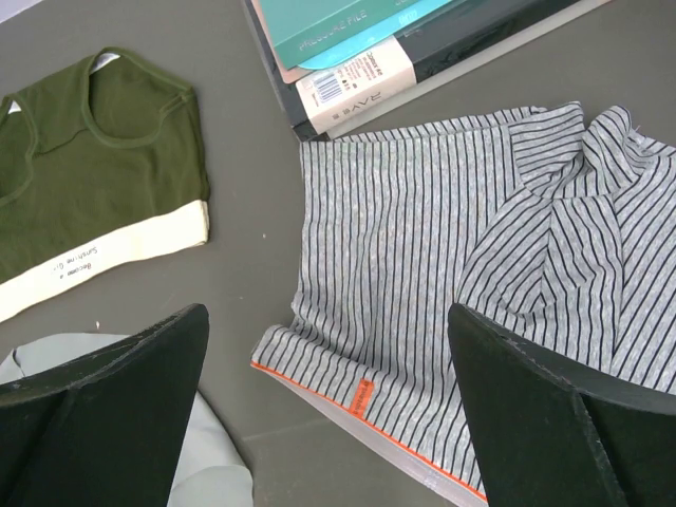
the surface at 261,467 range from camera: 289 mm
estimated 3D distance, the surface at 42,293 to the surface at 302,118: 288 mm
estimated 3D distance, the surface at 267,346 to the surface at 228,354: 48 mm
the surface at 267,346 distance to camera: 285 mm
distance from the surface at 261,467 to the surface at 336,436: 60 mm
the surface at 336,436 observed depth: 279 mm
